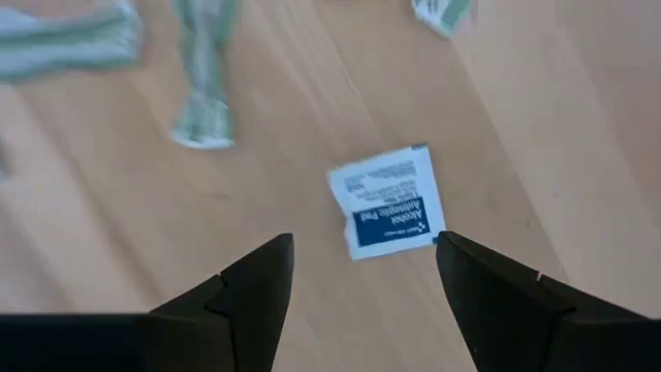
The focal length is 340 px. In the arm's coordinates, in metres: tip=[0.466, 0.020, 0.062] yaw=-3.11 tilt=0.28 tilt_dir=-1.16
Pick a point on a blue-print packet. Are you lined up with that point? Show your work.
Blue-print packet: at (389, 202)
Where the gripper would land: (365, 215)
Gap right in the image ≈ 0.012 m
Gap up in the image ≈ 0.008 m
Image right, in the arm's axes = (cos(yaw), sin(yaw)) = (cos(-3.11), sin(-3.11)) = (-1.000, -0.032)
Image up, in the arm's axes = (-sin(yaw), cos(yaw)) = (0.032, -1.000)
Move = gap right * image right + gap up * image up = 0.012 * (-1.000, -0.032) + 0.008 * (0.032, -1.000) = (-0.012, -0.008) m
New position = tip + move = (0.466, 0.020) + (-0.012, -0.008) = (0.454, 0.012) m
Length of the move = sqrt((-0.012)^2 + (-0.008)^2) = 0.014 m
Lined up (within 0.02 m)? 0.014 < 0.02, so yes
